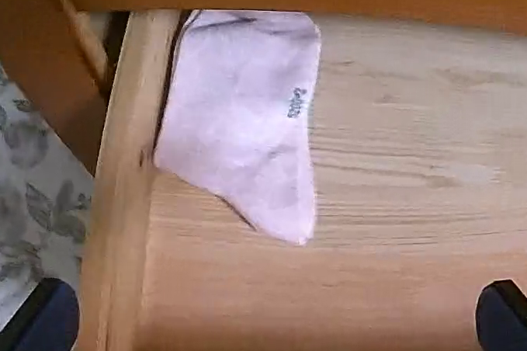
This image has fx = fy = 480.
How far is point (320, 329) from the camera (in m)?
0.23
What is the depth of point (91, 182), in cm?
43.4
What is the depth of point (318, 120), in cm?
27.4
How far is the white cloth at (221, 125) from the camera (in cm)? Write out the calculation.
True span ≈ 7.8 cm
Endpoints: (161, 123), (308, 128)
Span in the image = √((308 - 161)² + (128 - 123)²) = 147 px
Distance from the camera = focal length × true span / span in the image = 480 × 7.8 / 147 = 25.5 cm
